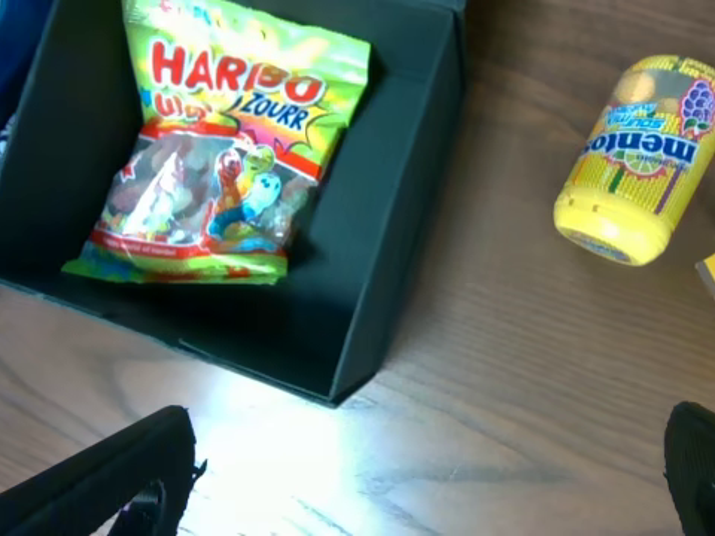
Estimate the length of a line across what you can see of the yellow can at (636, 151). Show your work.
True size ≈ 5.3 cm
Edges: (594, 130), (698, 183)
Size in pixels = √((698 − 594)² + (183 − 130)²) = 117 px
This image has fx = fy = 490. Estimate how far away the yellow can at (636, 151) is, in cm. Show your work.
Depth = focal length × true size ÷ size in pixels = 490 × 5.3 ÷ 117 = 22.2 cm
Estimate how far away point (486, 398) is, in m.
0.276
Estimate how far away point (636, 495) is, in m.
0.262
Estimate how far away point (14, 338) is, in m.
0.316
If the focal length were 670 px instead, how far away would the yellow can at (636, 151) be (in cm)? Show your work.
Depth = focal length × true size ÷ size in pixels = 670 × 5.3 ÷ 117 = 30.4 cm
